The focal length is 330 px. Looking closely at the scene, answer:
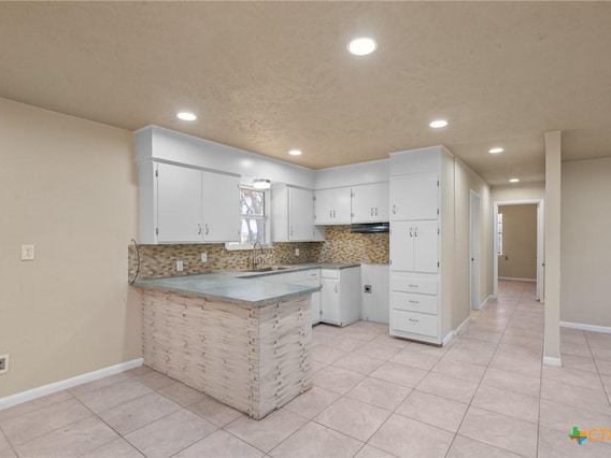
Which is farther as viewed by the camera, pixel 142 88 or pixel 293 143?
pixel 293 143

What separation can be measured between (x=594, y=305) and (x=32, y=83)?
6.75m

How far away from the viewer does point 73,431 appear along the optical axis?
2.31 meters

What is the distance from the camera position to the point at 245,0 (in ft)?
4.86

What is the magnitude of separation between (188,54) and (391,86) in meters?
1.35

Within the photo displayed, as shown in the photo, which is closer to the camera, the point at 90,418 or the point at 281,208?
the point at 90,418

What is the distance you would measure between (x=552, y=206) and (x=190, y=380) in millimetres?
3883

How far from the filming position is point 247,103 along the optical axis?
2.68m

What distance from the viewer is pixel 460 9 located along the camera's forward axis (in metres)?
1.51

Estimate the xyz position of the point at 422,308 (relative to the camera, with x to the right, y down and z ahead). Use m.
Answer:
(1.44, 0.97, 3.98)

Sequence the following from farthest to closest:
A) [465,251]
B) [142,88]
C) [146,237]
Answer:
1. [465,251]
2. [146,237]
3. [142,88]

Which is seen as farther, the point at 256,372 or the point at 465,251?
the point at 465,251

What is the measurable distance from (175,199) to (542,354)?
171 inches

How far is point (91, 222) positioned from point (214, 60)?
2.05 metres

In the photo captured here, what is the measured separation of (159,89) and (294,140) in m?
1.59

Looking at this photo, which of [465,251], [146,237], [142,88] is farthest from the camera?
[465,251]

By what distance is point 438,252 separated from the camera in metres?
3.86

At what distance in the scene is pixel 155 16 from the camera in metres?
1.62

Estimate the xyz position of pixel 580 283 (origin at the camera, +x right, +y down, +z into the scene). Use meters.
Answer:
(4.00, 0.79, 4.64)

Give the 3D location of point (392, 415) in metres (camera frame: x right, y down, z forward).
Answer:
(0.65, 1.39, 2.42)

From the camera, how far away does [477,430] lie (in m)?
2.21

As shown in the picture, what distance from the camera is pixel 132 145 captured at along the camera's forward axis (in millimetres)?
3413

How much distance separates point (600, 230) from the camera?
177 inches
